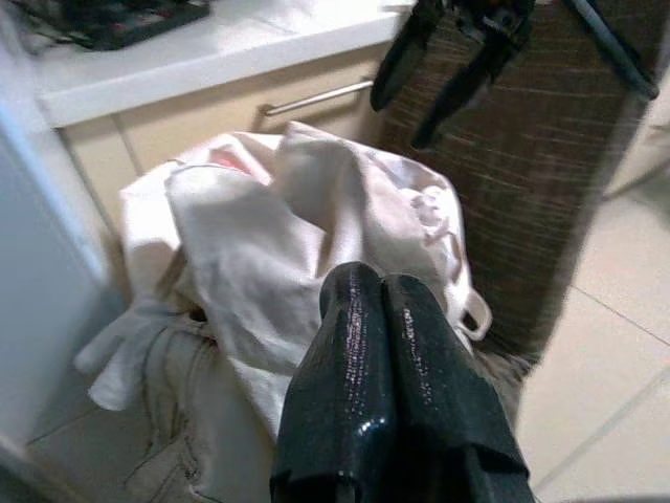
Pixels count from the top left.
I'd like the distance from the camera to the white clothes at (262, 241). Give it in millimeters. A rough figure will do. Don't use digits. two hundred sixty-seven millimetres
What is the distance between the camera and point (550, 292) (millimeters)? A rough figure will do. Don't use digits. five hundred twelve millimetres
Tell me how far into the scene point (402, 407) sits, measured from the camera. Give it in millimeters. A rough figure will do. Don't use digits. sixty-one millimetres
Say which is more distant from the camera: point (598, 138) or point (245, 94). point (245, 94)
